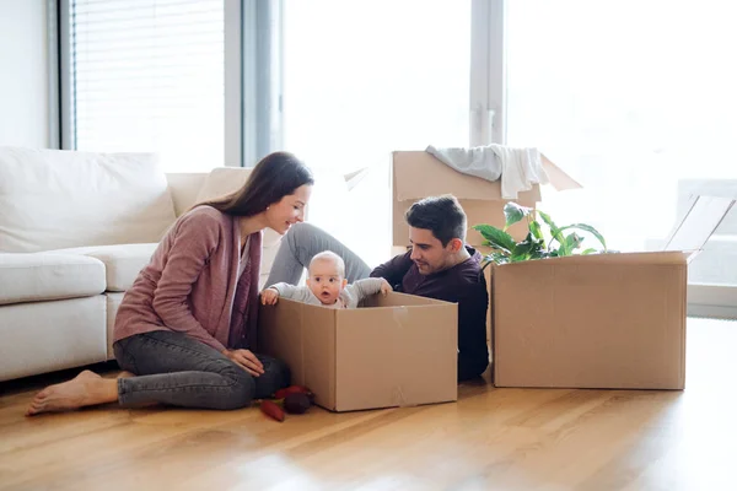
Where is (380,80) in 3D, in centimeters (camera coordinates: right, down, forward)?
(6, -88, 444)

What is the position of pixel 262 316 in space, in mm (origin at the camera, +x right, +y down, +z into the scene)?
(-327, 218, 2568)

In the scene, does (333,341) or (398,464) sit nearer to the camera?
(398,464)

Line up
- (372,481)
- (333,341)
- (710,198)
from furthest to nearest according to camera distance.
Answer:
(710,198) > (333,341) > (372,481)

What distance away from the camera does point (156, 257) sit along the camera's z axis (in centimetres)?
241

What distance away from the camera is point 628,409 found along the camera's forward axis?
2.25 metres

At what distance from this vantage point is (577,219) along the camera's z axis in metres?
4.17

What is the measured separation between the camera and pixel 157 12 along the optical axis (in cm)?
501

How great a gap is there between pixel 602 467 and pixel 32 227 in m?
2.37

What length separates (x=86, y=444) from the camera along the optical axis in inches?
74.6

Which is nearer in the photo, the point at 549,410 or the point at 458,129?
the point at 549,410

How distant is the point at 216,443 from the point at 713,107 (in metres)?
3.08

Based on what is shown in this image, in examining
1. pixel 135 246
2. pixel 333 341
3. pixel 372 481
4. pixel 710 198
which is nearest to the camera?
pixel 372 481

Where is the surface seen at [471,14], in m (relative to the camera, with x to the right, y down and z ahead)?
(0.52, -1.18, 4.23)

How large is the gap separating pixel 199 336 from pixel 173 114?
2957 mm

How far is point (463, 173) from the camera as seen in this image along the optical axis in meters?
3.22

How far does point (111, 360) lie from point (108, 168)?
1.01 metres

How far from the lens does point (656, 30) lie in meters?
4.04

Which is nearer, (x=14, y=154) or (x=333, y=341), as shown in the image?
(x=333, y=341)

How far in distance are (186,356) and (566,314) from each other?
1102 mm

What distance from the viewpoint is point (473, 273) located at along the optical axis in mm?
2586

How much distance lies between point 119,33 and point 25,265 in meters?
3.06

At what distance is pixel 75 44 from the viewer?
17.3ft
